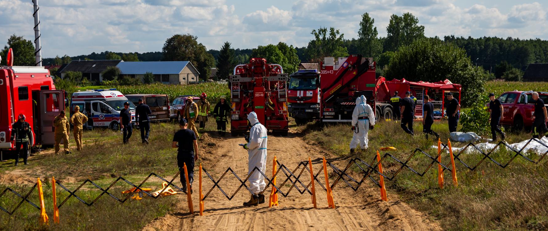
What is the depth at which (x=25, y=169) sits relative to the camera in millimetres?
14190

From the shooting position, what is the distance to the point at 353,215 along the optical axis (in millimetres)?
8574

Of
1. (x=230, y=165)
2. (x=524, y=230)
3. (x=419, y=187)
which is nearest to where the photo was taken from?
(x=524, y=230)

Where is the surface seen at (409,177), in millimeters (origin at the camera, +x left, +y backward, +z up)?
(-3035, -10587, -1392)

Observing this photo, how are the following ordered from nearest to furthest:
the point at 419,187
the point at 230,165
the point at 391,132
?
1. the point at 419,187
2. the point at 230,165
3. the point at 391,132

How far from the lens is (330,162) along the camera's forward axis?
1364 cm

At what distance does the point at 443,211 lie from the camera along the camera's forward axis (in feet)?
26.4

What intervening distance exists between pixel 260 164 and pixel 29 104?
35.7 feet

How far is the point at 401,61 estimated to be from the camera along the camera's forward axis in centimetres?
4037

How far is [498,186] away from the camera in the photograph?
831 centimetres

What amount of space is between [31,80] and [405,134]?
13.4 meters

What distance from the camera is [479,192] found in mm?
8473

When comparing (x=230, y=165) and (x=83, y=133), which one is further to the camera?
(x=83, y=133)

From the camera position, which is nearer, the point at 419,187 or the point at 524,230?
the point at 524,230

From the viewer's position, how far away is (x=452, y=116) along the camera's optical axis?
52.8 ft

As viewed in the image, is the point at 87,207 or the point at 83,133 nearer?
the point at 87,207

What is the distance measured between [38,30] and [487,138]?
721 inches

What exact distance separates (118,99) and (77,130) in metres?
8.86

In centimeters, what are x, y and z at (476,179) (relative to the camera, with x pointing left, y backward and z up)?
(-393, -916, -124)

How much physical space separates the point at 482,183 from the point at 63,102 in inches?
571

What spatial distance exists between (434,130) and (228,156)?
27.2 ft

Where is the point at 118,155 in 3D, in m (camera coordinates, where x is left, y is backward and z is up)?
(5.07, -15.57, -1.31)

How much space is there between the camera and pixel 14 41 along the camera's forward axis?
76746mm
